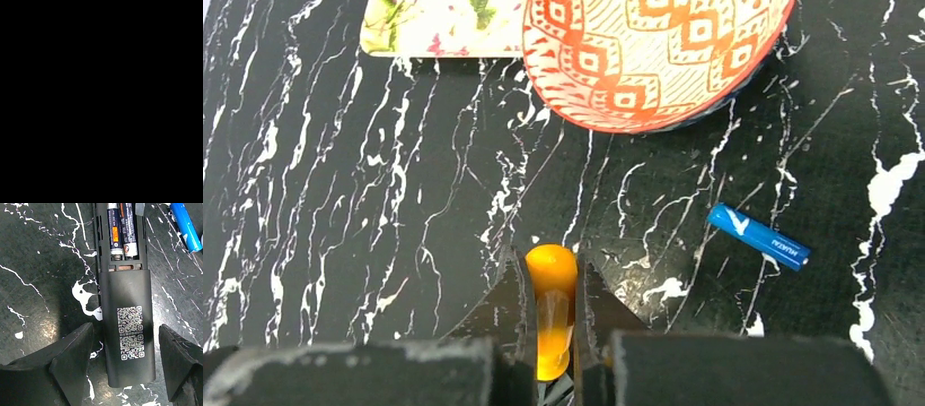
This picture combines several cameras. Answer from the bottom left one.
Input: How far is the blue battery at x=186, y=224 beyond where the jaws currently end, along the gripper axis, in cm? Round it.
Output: Moving straight along its axis, the tool tip reaches the level of the blue battery at x=186, y=224 after 6 centimetres.
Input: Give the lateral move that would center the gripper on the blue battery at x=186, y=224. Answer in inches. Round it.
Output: The horizontal offset in the image from the tool tip to the blue battery at x=186, y=224 is 2 inches right.
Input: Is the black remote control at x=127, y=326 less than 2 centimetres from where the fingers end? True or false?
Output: True.
